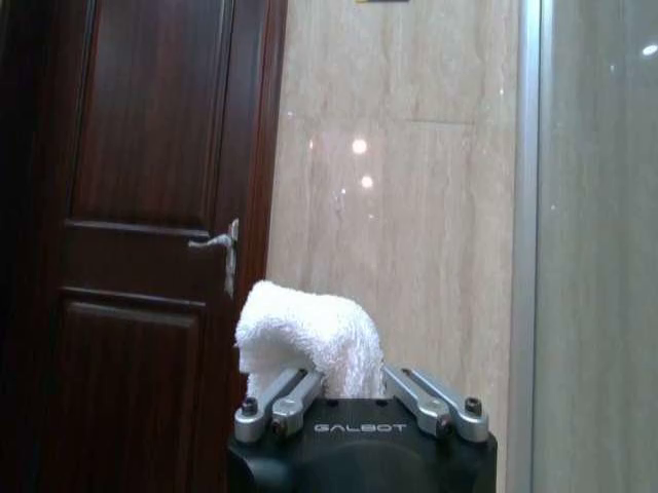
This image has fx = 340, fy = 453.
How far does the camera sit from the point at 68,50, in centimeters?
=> 94.3 cm
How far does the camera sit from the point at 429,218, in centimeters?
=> 68.2 cm
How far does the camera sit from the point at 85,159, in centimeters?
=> 90.7 cm
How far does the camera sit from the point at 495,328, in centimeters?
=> 64.8 cm
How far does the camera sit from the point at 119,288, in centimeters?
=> 86.3 cm
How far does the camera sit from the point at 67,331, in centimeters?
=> 87.2 cm
